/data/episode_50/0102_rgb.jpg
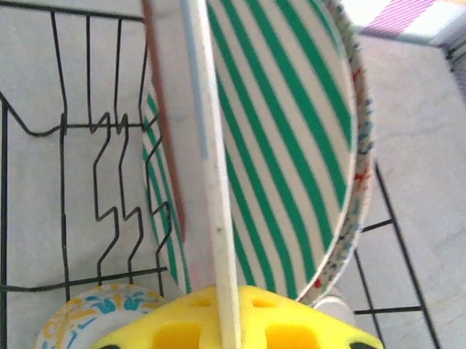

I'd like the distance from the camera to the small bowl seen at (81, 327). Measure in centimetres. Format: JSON {"estimate_cm": 24.6}
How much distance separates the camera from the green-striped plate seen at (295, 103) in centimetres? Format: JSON {"estimate_cm": 20.0}
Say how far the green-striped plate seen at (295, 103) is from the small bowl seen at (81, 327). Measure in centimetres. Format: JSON {"estimate_cm": 20.6}
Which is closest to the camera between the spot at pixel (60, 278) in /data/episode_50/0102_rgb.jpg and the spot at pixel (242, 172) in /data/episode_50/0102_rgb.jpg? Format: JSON {"estimate": "spot at pixel (242, 172) in /data/episode_50/0102_rgb.jpg"}
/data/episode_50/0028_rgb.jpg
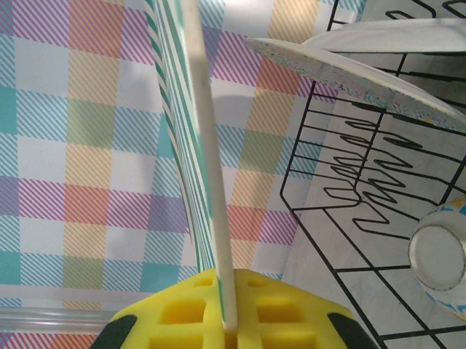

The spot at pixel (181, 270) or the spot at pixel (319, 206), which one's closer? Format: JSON {"estimate": "spot at pixel (319, 206)"}
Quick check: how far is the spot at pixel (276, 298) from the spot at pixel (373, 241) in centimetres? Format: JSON {"estimate_cm": 41.1}
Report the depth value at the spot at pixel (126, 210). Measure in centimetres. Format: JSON {"estimate_cm": 62.7}
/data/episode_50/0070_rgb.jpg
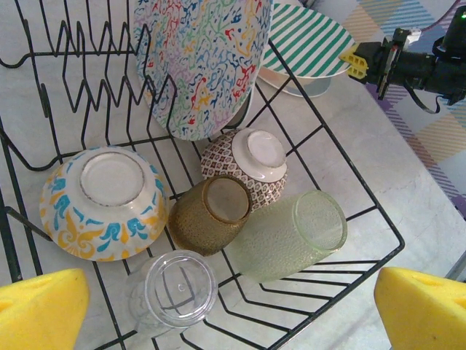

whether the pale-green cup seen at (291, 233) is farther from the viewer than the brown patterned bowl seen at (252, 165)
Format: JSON {"estimate": false}
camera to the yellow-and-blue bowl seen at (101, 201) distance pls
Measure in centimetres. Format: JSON {"estimate_cm": 23.7}
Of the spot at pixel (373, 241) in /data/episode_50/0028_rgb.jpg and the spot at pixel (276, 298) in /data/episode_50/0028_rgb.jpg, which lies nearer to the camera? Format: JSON {"estimate": "spot at pixel (276, 298) in /data/episode_50/0028_rgb.jpg"}
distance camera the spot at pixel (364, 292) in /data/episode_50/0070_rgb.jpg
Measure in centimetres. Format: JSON {"estimate_cm": 40.5}
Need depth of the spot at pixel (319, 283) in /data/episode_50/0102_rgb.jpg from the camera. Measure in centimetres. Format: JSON {"estimate_cm": 20.1}
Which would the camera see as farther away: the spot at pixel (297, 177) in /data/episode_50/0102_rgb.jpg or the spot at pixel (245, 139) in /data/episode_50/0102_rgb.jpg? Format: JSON {"estimate": "spot at pixel (245, 139) in /data/episode_50/0102_rgb.jpg"}
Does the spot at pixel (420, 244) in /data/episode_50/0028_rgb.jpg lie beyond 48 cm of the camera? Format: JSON {"estimate": false}
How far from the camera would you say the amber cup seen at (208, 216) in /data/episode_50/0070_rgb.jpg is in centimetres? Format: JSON {"estimate_cm": 24.9}
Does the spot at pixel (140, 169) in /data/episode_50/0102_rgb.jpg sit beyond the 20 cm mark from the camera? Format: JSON {"estimate": true}
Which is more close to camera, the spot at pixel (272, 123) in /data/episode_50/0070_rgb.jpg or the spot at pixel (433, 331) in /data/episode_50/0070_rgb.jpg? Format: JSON {"estimate": "spot at pixel (433, 331) in /data/episode_50/0070_rgb.jpg"}
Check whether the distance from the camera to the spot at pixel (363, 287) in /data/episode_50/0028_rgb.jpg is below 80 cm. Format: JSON {"estimate": true}
